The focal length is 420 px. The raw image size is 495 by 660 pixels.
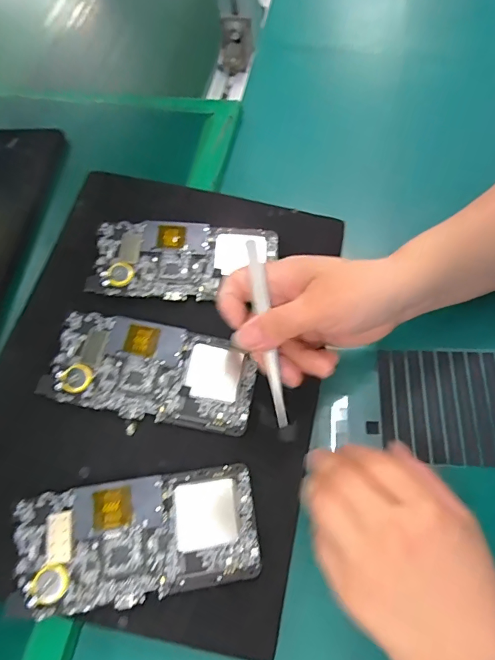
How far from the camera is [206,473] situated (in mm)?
298

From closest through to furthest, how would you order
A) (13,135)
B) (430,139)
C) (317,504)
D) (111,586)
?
1. (317,504)
2. (111,586)
3. (13,135)
4. (430,139)

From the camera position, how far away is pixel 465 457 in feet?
1.00

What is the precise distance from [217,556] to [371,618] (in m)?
0.11

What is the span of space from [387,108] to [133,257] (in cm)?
38.5

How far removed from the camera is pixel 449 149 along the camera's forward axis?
1.730ft

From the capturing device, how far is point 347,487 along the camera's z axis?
0.774 feet

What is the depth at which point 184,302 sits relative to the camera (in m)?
0.35

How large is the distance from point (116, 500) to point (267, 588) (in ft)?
0.38

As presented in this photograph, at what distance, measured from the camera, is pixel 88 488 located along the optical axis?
290 millimetres

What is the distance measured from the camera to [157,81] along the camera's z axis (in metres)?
1.88

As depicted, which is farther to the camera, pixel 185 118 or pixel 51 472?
pixel 185 118

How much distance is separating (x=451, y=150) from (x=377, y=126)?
99mm

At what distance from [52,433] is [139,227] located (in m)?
0.18

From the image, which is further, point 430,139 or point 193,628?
point 430,139

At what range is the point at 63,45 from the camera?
70.61 inches

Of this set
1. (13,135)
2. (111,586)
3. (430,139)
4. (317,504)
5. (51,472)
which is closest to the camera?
(317,504)

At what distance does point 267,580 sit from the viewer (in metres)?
0.28

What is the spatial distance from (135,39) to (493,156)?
1.67m

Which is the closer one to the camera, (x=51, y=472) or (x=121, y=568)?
(x=121, y=568)

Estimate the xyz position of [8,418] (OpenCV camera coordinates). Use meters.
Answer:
(-0.180, 0.067, 0.325)

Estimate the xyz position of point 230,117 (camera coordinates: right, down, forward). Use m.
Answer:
(-0.017, -0.225, 0.451)

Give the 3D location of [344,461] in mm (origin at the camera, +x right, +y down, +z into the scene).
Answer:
(60, 81, 254)
